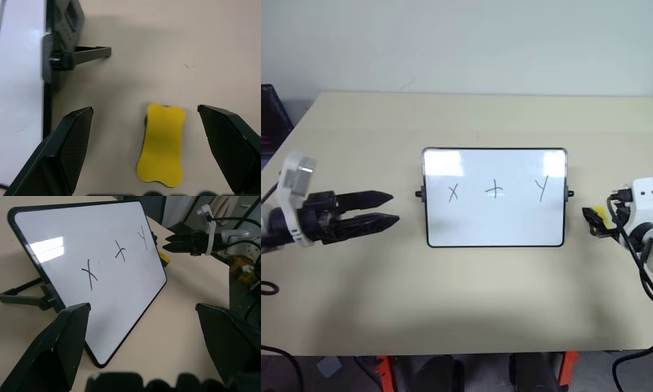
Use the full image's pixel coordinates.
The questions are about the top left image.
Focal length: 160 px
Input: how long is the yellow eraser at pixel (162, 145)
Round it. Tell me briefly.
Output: It measures roughly 7 cm.
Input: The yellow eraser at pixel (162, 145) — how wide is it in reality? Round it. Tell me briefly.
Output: Close to 4 cm.
